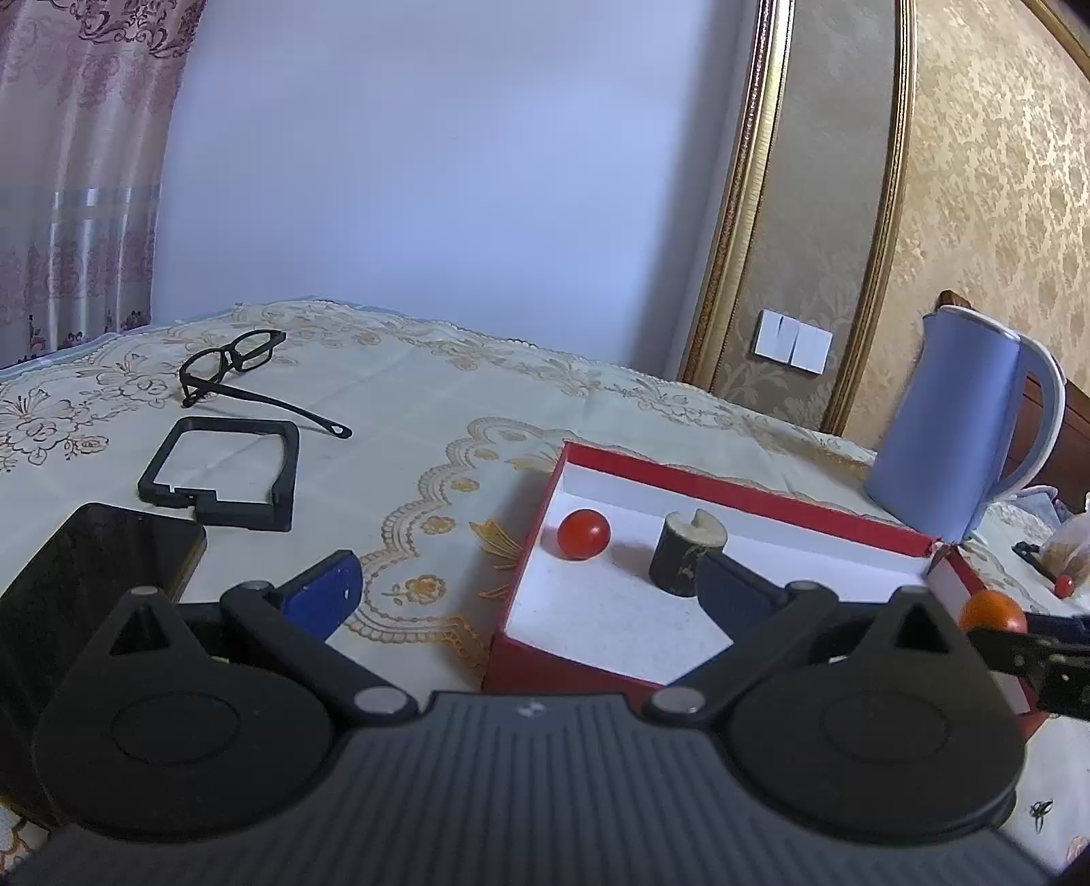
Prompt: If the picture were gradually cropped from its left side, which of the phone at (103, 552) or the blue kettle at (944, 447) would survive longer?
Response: The blue kettle.

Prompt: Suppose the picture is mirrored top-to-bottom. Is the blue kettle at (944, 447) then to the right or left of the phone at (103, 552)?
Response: Right.

